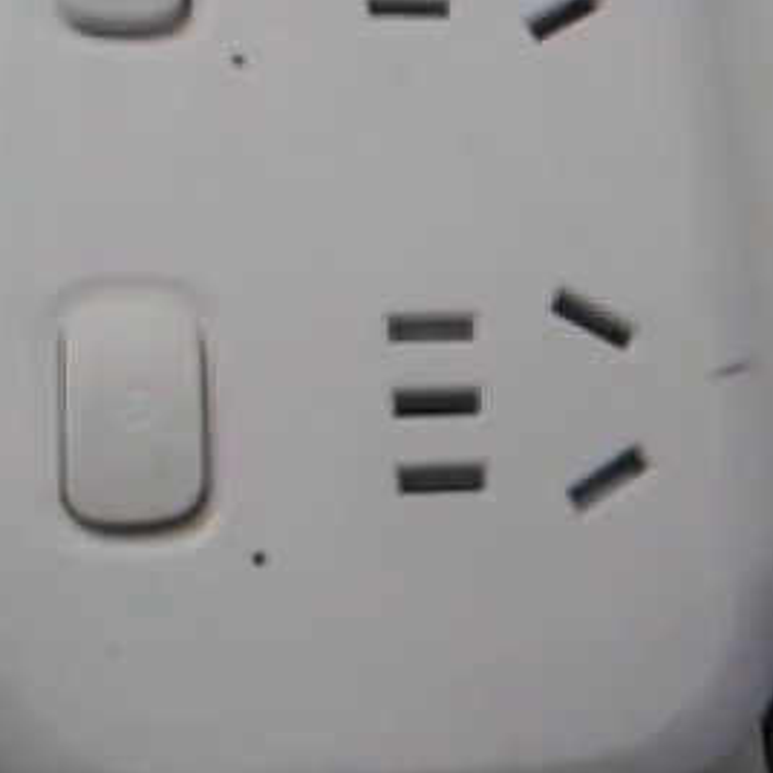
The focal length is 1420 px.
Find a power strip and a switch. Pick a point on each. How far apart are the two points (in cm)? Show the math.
Power strip: pixel (353, 509), depth ≈ 11.3 cm
Switch: pixel (137, 460), depth ≈ 11.1 cm
Gap across the image ≈ 1.7 cm
Depth gap = 11.3 - 11.1 = 0.2 cm
Total distance = √(gap across the image² + depth gap²) = √(1.7² + 0.2²) = 1.7 cm
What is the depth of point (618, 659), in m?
0.11
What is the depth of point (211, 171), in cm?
11.9
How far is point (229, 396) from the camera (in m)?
0.11
